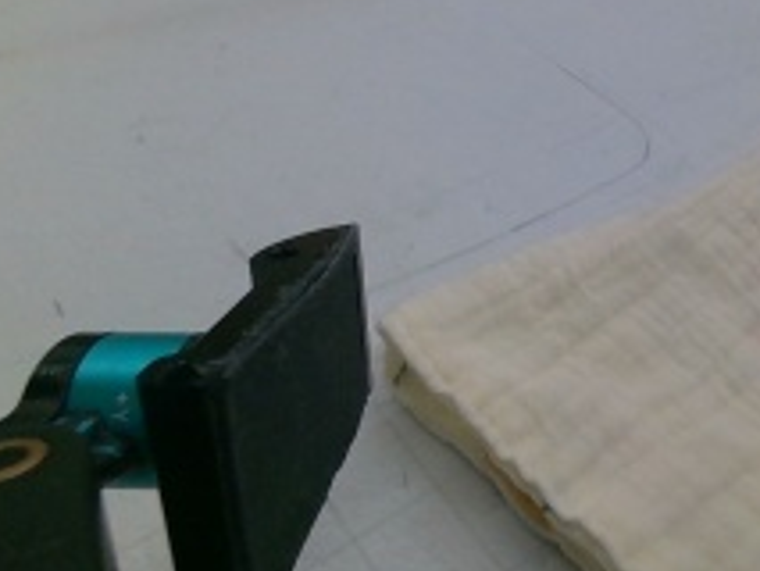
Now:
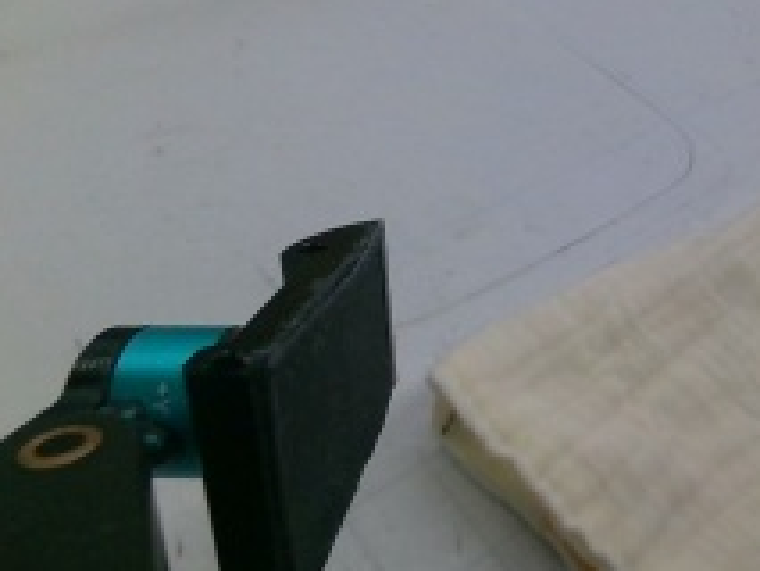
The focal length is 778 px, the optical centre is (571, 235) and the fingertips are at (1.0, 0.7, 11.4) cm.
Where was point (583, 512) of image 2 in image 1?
[517, 444]
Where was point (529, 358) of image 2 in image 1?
[475, 312]
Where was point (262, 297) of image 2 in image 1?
[227, 302]
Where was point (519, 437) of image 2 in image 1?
[460, 378]
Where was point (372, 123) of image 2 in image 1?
[345, 117]
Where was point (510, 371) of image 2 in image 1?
[456, 322]
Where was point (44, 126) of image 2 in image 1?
[34, 118]
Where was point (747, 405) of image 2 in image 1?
[682, 358]
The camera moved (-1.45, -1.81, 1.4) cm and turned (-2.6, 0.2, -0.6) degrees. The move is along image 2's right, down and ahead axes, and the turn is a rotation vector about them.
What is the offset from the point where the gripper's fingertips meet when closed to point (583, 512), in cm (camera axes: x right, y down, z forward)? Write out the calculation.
Match in image 1: (517, 444)
Lens distortion: small
With the camera's turn undone = (517, 444) rotated by (2.6, -0.2, 0.6) degrees = (513, 406)
Parallax in y = 406 - 512 = -106 px
Pixels from centre = 406 - 235 = 171 px
Depth = (focal length × move down - pixels from centre × move ahead) / parallax = (778 × (-1.81) - 171 × 1.4) / (-106) = (-1408.18 - 239.4) / (-106) = -1647.58 / (-106) = 15.5 cm
Right of the camera = (x - centre x) × depth / focal length = (583 - 571) × 15.5 / 778 = 0.2 cm
Down from the camera = (y - centre y) × depth / focal length = (512 - 235) × 15.5 / 778 = 5.5 cm
From the fingertips = (right, down, depth) - fingertips = (0.2, 5.5, 15.5) - (1.0, 0.7, 11.4) = (-0.8, 4.8, 4.1) cm
Is that point where the fingertips would close? no
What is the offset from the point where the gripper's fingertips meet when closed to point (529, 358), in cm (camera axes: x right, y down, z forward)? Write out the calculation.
Match in image 1: (475, 312)
Lens distortion: small
With the camera's turn undone = (475, 312) rotated by (2.6, -0.2, 0.6) degrees = (472, 275)
Parallax in y = 275 - 358 = -83 px
Pixels from centre = 275 - 235 = 40 px
Depth = (focal length × move down - pixels from centre × move ahead) / parallax = (778 × (-1.81) - 40 × 1.4) / (-83) = (-1408.18 - 56) / (-83) = -1464.18 / (-83) = 17.6 cm
Right of the camera = (x - centre x) × depth / focal length = (529 - 571) × 17.6 / 778 = -1.0 cm
Down from the camera = (y - centre y) × depth / focal length = (358 - 235) × 17.6 / 778 = 2.8 cm
From the fingertips = (right, down, depth) - fingertips = (-1.0, 2.8, 17.6) - (1.0, 0.7, 11.4) = (-2.0, 2.1, 6.2) cm
Is that point where the fingertips would close? no
